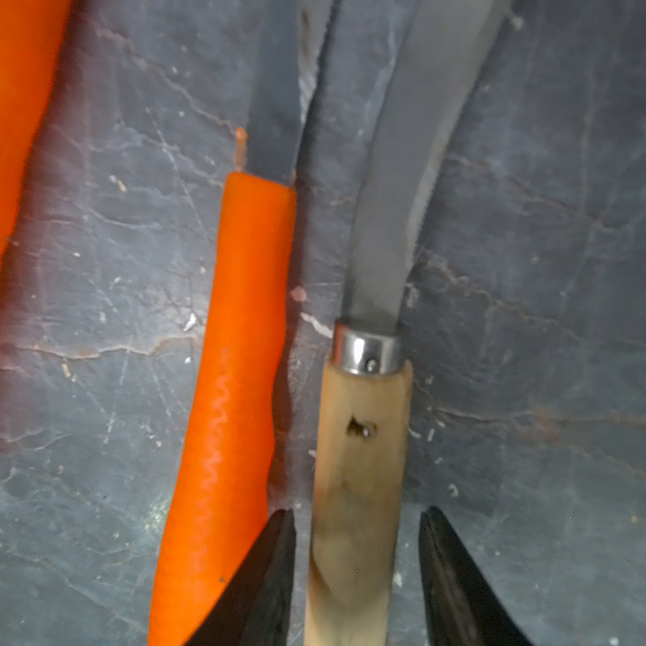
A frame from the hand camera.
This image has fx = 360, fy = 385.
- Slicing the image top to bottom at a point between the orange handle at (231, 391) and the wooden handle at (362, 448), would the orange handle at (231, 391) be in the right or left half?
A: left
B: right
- A: left
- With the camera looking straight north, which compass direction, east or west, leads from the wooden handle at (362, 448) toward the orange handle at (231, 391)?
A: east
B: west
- B: west
